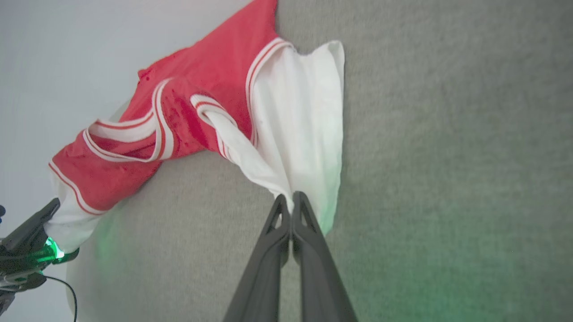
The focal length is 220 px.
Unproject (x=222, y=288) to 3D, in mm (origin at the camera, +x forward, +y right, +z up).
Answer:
(192, -54, -112)

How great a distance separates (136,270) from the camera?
0.995 feet

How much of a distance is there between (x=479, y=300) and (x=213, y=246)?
19.1cm

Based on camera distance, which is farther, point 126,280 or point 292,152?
point 126,280

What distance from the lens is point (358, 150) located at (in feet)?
0.472

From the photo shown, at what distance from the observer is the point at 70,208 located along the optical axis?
0.257 metres

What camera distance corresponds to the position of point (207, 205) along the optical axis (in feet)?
0.705

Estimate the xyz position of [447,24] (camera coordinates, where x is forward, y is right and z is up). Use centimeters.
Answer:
(13.3, 10.2, 8.5)

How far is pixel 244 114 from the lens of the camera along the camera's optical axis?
0.563ft

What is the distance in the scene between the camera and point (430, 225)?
113 mm

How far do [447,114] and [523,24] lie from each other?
63 mm

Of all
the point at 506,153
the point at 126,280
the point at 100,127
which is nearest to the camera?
the point at 506,153

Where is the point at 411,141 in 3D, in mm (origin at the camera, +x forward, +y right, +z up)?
(128, 74, 11)

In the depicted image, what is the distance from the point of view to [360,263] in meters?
0.129

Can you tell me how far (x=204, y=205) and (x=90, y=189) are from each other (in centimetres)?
14.9

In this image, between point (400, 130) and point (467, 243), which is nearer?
point (467, 243)

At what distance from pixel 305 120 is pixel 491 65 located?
10.6cm

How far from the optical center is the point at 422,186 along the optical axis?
0.391ft

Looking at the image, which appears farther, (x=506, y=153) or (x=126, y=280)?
(x=126, y=280)

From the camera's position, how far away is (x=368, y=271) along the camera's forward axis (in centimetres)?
12.6

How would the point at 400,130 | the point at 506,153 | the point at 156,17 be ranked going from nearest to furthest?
1. the point at 506,153
2. the point at 400,130
3. the point at 156,17

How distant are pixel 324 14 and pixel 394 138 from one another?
13.8 centimetres

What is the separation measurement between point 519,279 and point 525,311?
13 millimetres
